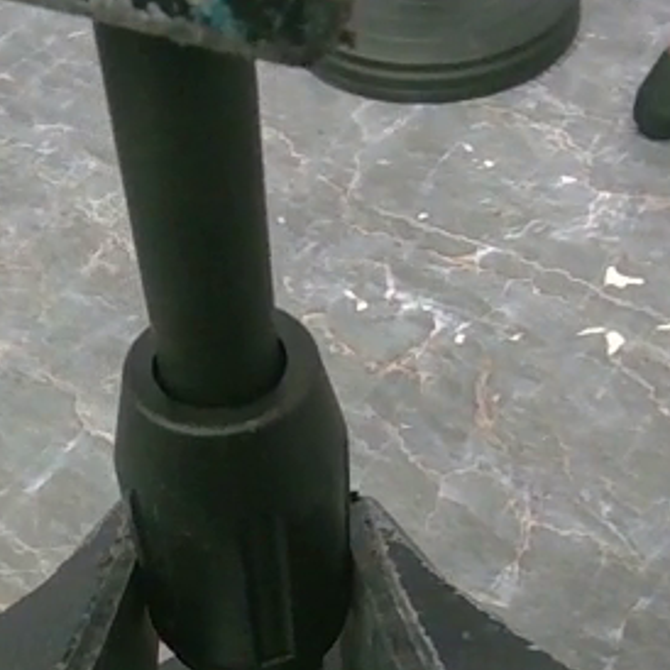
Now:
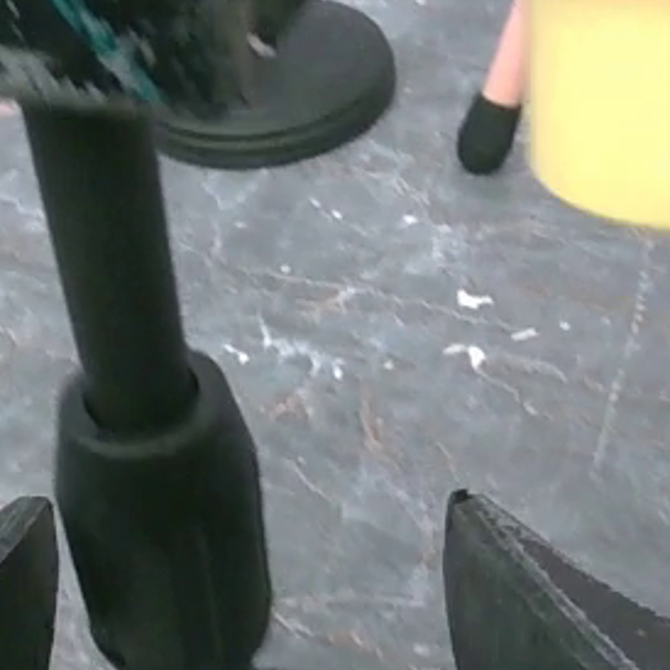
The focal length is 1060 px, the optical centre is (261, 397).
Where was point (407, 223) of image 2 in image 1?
[563, 184]
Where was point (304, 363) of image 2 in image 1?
[426, 321]
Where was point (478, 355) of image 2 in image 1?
[616, 342]
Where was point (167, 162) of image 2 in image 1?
[315, 87]
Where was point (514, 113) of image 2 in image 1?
out of view
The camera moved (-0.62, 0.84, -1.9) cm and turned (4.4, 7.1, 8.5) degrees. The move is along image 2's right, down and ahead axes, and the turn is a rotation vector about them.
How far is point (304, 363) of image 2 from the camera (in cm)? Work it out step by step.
Same point in image 1: (426, 321)
Lens distortion: small
Without the rotation = (426, 321) rotated by (-4.4, -7.1, -8.5) degrees = (287, 389)
Shift in y = 389 - 363 = 26 px
Pixels from centre = 389 - 397 = -8 px
Depth = (focal length · move down - pixels from centre · move ahead) / shift = (1060 · 0.84 - (-8) · (-1.9)) / 26 = (890.4 - 15.2) / 26 = 875.2 / 26 = 33.7 cm
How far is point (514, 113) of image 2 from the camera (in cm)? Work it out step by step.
Same point in image 1: out of view, so can't triangulate
Depth by eye ≈ 36.8 cm
